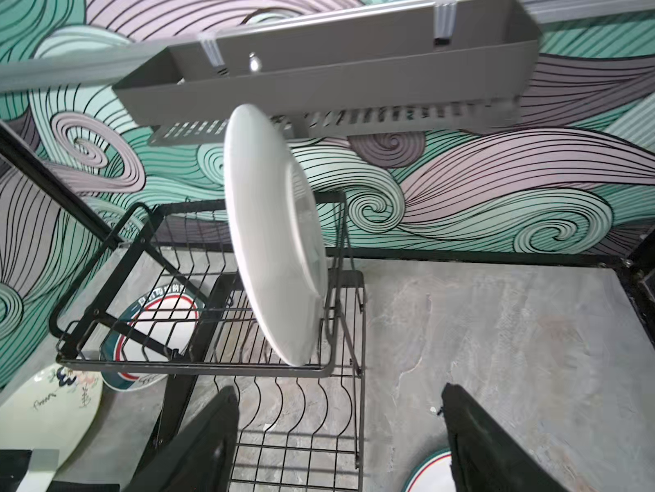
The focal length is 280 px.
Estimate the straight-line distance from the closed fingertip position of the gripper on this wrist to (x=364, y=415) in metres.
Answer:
0.365

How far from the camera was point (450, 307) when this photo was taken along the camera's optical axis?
49.0 centimetres

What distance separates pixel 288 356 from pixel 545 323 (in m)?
0.470

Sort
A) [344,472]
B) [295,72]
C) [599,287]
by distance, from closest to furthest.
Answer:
[295,72], [344,472], [599,287]

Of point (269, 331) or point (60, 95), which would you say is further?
point (60, 95)

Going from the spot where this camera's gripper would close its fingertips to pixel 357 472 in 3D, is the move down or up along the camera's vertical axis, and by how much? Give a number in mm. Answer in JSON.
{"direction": "down", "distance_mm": 230}

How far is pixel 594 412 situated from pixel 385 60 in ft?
1.633

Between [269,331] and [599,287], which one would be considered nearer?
[269,331]

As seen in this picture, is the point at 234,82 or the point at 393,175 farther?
the point at 393,175

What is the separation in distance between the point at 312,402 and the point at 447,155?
418 millimetres

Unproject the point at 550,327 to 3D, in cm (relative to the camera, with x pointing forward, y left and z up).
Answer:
(44.4, -36.6, -12.5)

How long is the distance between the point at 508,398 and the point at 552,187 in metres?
0.314

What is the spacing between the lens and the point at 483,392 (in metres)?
0.403

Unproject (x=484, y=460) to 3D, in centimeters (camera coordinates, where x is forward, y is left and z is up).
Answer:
(6.9, -4.0, -5.1)

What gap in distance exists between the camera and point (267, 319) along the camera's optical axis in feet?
0.551

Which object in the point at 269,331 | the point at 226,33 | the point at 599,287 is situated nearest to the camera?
the point at 269,331

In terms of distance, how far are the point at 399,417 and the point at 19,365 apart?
0.792 meters

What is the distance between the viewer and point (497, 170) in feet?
1.430

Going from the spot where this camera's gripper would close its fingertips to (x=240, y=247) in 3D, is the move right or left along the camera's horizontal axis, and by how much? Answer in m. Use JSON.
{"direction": "left", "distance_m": 0.052}

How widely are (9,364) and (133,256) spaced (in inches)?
21.08

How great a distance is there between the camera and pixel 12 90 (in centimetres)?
49.1

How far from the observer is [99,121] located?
50.3 centimetres

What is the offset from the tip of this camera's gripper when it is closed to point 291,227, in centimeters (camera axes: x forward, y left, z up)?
(10.8, 2.9, 6.2)

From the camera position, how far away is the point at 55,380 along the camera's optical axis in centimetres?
52.4

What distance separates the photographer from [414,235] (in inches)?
22.40

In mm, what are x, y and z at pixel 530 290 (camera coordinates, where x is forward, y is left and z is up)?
(487, -366, -74)

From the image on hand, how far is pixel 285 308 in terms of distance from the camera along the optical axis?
0.612 ft
